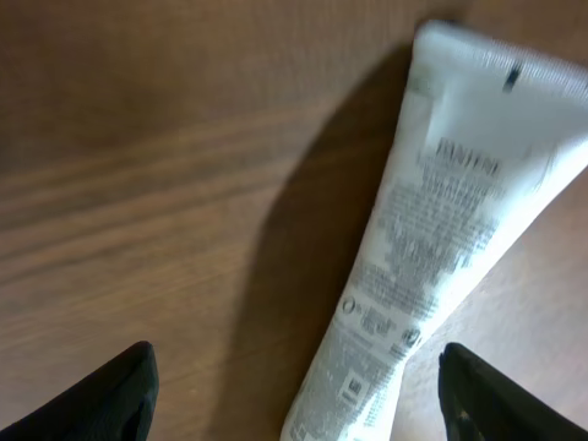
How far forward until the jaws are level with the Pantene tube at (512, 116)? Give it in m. 0.068
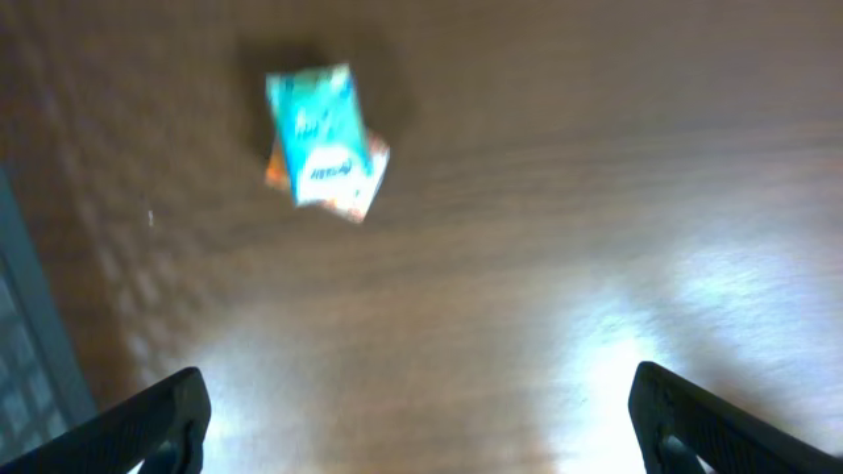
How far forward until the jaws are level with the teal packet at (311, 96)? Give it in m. 0.202
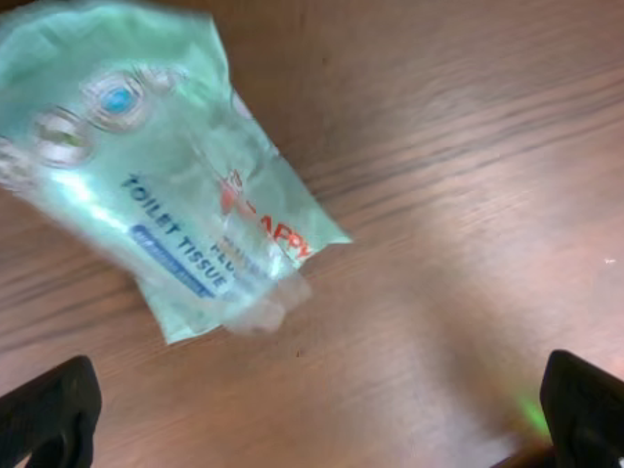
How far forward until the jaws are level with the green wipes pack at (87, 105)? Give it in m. 0.037
